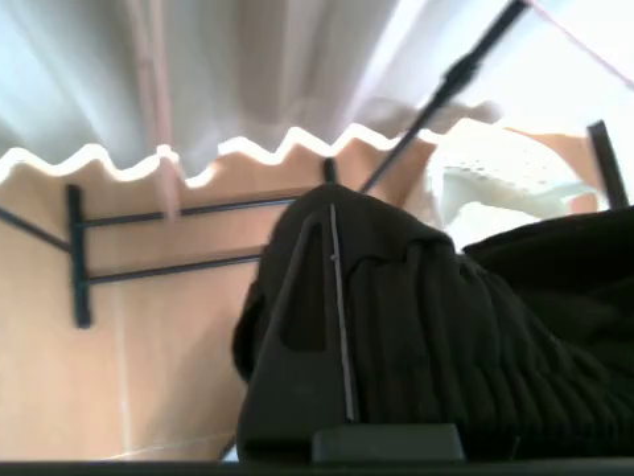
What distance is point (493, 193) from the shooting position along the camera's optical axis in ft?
4.510

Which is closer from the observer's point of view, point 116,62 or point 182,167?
point 116,62

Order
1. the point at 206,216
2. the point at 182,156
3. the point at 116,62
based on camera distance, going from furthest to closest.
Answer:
the point at 206,216, the point at 182,156, the point at 116,62

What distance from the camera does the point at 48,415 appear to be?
111.4cm

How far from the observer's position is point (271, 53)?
2.861 feet

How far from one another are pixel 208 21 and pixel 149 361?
2.874ft

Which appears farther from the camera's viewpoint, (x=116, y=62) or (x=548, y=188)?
(x=548, y=188)

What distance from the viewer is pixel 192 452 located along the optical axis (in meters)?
1.143

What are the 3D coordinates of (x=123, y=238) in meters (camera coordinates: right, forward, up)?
(-0.555, 1.233, -0.001)

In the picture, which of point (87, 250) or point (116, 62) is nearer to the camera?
point (116, 62)

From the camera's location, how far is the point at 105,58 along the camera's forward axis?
80.2cm

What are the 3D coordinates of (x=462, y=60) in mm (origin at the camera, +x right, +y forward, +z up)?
(186, 545, 227)

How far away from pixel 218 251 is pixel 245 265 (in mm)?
87

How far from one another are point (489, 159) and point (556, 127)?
48.6 centimetres

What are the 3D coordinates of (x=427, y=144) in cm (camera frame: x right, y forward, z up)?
(37.7, 146.9, 32.0)

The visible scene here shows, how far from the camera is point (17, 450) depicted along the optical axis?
108.5 centimetres

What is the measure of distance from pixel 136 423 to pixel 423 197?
975 mm

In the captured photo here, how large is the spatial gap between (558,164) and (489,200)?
0.822 ft

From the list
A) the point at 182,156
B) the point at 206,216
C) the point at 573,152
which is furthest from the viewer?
the point at 573,152

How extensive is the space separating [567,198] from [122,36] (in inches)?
44.35

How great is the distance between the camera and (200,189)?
51.39 inches

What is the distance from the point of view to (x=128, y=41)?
78.2 cm

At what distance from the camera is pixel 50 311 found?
45.91 inches
